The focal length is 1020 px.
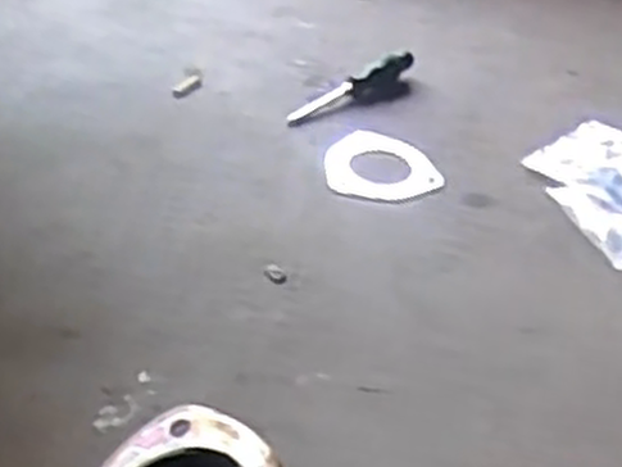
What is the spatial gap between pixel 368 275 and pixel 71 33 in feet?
1.765

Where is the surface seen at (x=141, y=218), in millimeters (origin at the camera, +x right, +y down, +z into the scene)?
(-152, -13, 909)

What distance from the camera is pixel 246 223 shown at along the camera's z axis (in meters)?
0.911

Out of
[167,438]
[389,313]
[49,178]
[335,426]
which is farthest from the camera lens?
[49,178]

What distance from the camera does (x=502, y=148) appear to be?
3.482ft

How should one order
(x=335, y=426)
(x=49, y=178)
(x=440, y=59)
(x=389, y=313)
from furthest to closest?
(x=440, y=59)
(x=49, y=178)
(x=389, y=313)
(x=335, y=426)

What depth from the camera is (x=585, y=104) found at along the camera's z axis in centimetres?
115.5

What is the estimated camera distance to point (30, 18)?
4.021ft

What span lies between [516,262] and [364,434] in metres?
0.251

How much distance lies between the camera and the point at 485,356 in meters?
0.804

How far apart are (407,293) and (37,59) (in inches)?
21.18

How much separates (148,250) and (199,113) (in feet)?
0.740

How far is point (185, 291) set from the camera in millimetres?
837

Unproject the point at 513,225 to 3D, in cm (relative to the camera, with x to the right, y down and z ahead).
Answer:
(18.5, -0.8, 94.6)

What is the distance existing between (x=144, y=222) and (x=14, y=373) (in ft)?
0.676

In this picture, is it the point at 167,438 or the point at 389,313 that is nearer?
the point at 167,438

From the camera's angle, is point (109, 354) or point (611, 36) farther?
point (611, 36)

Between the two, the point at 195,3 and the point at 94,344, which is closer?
the point at 94,344

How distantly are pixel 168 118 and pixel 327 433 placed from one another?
0.443m

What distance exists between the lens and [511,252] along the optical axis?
0.914m

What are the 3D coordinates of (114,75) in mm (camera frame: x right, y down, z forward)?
(-217, -175, 1114)

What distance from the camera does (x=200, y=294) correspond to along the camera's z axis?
2.742 feet

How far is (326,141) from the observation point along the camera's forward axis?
1.022m
